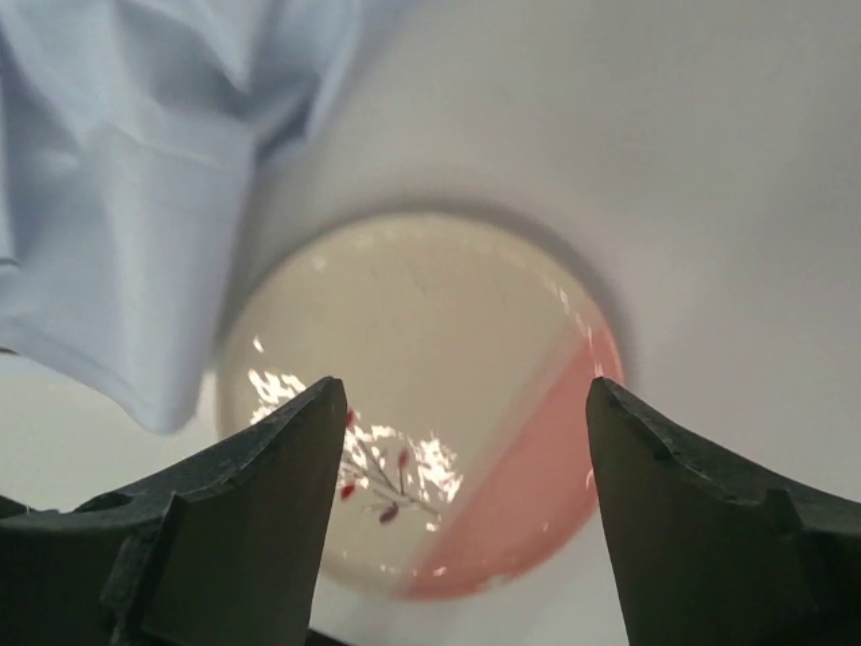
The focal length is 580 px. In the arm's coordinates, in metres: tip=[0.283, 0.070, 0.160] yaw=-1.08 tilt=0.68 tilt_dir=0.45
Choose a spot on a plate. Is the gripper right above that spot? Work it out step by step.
Plate: at (419, 306)
Going straight down, the gripper lands at: (458, 295)
Gap right in the picture ≈ -0.020 m
Gap up in the picture ≈ -0.005 m
Picture right, in the arm's axes = (cos(yaw), sin(yaw)) = (cos(-1.08), sin(-1.08)) = (0.471, -0.882)
Picture up, in the arm's axes = (-sin(yaw), cos(yaw)) = (0.882, 0.471)
Move = gap right × picture right + gap up × picture up = -0.020 × (0.471, -0.882) + (-0.005) × (0.882, 0.471) = (-0.014, 0.015) m
Goal = tip + move = (0.283, 0.070) + (-0.014, 0.015) = (0.269, 0.085) m
Distance to move = √((-0.014)² + 0.015²) = 0.021 m
Lined up (within 0.02 m)? 0.021 ≥ 0.02, so no
